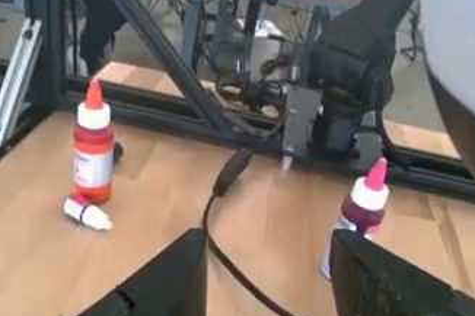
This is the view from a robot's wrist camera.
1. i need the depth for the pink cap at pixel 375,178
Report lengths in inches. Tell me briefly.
The depth is 14.5 inches.
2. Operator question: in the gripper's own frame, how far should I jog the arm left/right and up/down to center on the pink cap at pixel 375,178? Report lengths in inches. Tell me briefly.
Move the gripper 4.0 inches right and 3.0 inches down.
